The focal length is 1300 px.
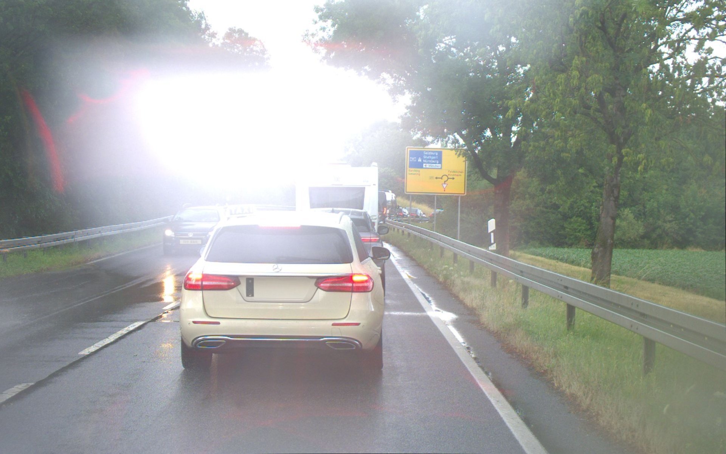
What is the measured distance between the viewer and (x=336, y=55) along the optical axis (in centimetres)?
4726

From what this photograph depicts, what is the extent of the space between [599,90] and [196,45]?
3072 cm

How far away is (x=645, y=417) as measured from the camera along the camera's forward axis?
29.5 feet

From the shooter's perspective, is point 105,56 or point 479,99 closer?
point 105,56

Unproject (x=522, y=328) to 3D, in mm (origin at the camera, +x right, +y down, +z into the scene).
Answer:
(1907, 1232, 15222)

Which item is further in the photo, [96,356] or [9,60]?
[9,60]

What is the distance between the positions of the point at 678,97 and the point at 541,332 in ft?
42.9

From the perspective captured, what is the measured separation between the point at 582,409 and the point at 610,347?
3963 millimetres

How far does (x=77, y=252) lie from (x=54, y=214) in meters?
3.66

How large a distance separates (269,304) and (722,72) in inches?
820

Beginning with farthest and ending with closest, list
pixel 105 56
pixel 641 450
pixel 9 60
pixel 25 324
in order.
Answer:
pixel 105 56 > pixel 9 60 > pixel 25 324 > pixel 641 450

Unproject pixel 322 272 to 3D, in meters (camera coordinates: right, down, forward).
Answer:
(-0.32, 0.42, 10.86)

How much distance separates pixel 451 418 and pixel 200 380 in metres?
2.47

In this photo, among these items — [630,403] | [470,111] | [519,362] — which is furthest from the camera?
[470,111]

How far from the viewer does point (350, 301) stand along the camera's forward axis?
10.9 m

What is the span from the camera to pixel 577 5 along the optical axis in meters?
25.4

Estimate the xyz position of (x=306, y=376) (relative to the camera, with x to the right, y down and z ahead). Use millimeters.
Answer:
(-457, 1277, 10826)

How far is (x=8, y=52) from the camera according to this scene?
3524cm

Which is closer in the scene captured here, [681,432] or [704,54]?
[681,432]

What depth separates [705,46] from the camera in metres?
28.7

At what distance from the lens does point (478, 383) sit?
11.4 meters

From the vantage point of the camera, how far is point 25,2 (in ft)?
114

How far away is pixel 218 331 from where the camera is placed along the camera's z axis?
1079cm
